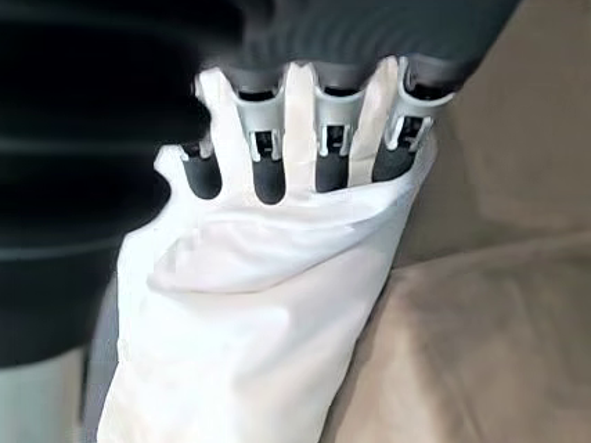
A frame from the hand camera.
[request] What's the depth to the spot at pixel <281, 0>?
(1) 9.9 centimeters
(2) 6.8 centimeters
(3) 14.3 centimeters
[reply] 2
[request] how far is it the spot at pixel <447, 47> to the spot at pixel <86, 368>
(1) 9.5 centimeters
(2) 6.0 centimeters
[reply] 1
[request] Depth comparison between the spot at pixel <493, 229> and the spot at pixel <321, 13>: which is farther?
(1) the spot at pixel <321, 13>
(2) the spot at pixel <493, 229>
[reply] 2
[request] What's nearer the camera in this picture, the spot at pixel <86, 368> or the spot at pixel <93, 8>?
(1) the spot at pixel <93, 8>
(2) the spot at pixel <86, 368>
[reply] 1
[request] So how far away from us is the spot at pixel <40, 438> in this picture?
(1) 14.7 centimeters
(2) 7.9 centimeters
[reply] 2
[request] What's the distance to the spot at pixel <447, 47> from the camera position?
(1) 8.8 centimeters
(2) 37.5 centimeters
(3) 18.2 centimeters
[reply] 1
[request] Distance from the spot at pixel <321, 13> to the spot at pixel <40, 438>?
(1) 5.5 centimeters
(2) 3.3 centimeters
(3) 9.3 centimeters
(4) 15.6 centimeters
[reply] 3
